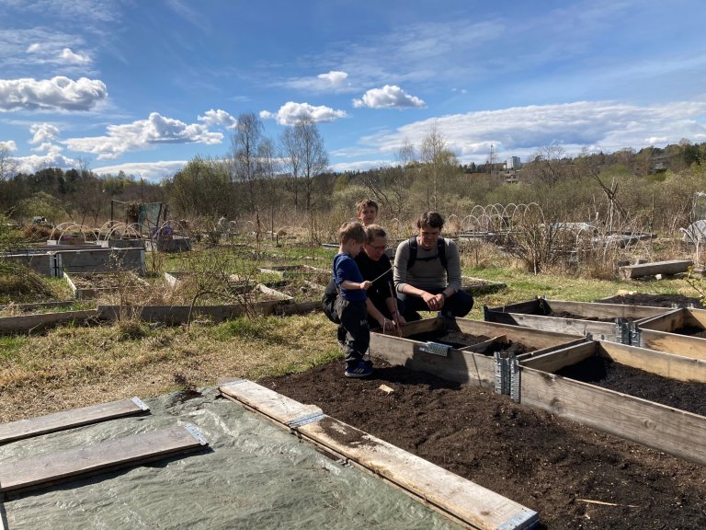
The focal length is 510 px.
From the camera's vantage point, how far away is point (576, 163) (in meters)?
27.8

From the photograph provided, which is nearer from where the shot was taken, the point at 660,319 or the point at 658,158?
the point at 660,319

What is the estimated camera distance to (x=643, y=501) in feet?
6.84

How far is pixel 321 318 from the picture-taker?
6156 mm

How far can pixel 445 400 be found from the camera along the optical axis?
327 centimetres

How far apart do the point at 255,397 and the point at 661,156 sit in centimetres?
4370

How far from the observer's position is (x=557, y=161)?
29.8m

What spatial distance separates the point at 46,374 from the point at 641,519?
13.7ft

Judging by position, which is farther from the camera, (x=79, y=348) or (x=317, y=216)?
(x=317, y=216)

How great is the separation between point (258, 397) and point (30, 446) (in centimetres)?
128

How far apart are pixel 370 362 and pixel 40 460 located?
7.20 ft

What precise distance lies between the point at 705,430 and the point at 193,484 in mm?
2323

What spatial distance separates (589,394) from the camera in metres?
2.77

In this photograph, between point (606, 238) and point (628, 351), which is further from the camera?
point (606, 238)

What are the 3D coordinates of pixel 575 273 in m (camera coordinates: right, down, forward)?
(4.29, 0.17, 9.85)

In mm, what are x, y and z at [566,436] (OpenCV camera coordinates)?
(1140, 915, 2717)

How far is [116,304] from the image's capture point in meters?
6.33

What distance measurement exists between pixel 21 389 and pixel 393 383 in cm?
281

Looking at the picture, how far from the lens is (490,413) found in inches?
117

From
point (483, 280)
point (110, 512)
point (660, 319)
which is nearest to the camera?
point (110, 512)

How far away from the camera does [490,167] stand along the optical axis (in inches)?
1455

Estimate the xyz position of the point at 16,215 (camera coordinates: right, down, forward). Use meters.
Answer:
(-17.82, -2.60, 26.94)

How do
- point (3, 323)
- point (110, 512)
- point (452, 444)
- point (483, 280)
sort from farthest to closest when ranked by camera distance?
point (483, 280)
point (3, 323)
point (452, 444)
point (110, 512)
